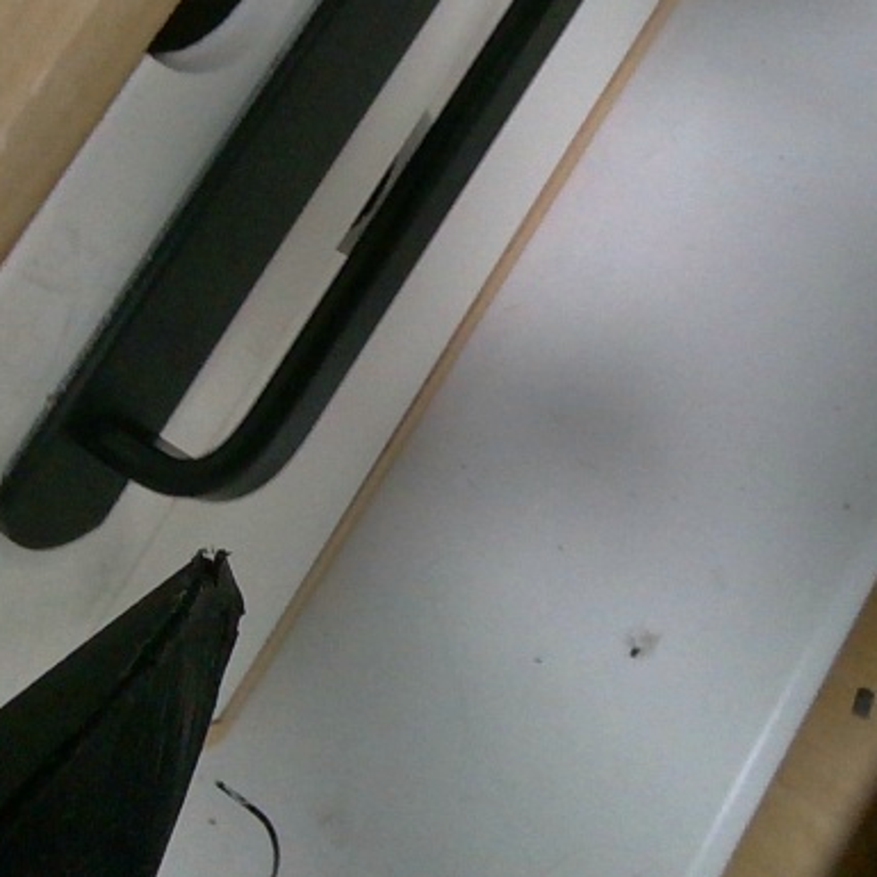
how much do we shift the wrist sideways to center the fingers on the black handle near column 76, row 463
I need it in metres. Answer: left: 0.085
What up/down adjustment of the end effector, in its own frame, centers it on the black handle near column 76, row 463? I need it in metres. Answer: down: 0.025
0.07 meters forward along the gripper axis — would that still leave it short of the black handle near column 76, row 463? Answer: nope
